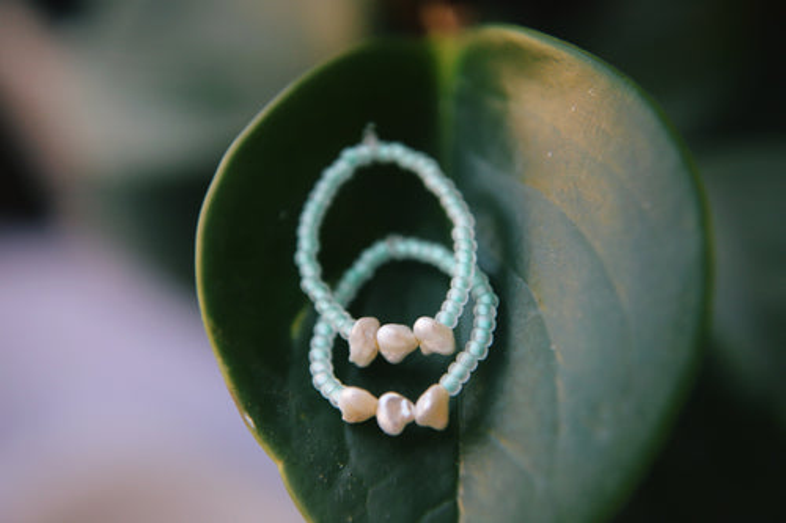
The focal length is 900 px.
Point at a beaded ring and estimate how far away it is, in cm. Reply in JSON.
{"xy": [368, 325], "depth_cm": 8.5}
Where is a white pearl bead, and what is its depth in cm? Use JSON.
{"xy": [363, 341], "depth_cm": 8.5}
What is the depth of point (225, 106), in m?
0.11
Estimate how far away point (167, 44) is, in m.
0.11
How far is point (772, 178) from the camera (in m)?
0.10
